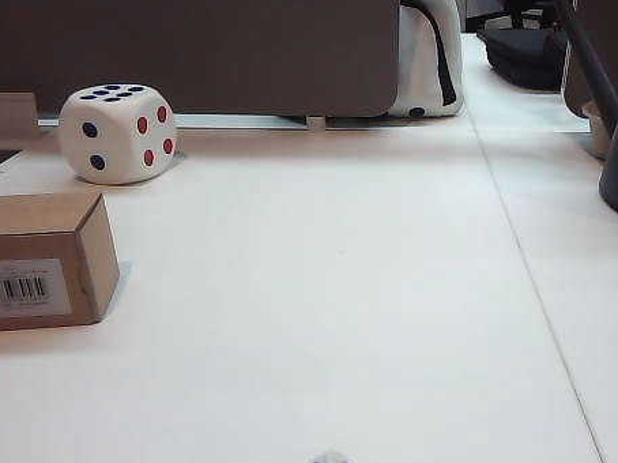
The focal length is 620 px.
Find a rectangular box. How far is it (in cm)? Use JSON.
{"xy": [30, 259], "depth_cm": 37.6}
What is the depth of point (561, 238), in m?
0.513
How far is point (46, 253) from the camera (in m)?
0.376
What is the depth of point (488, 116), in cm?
82.6
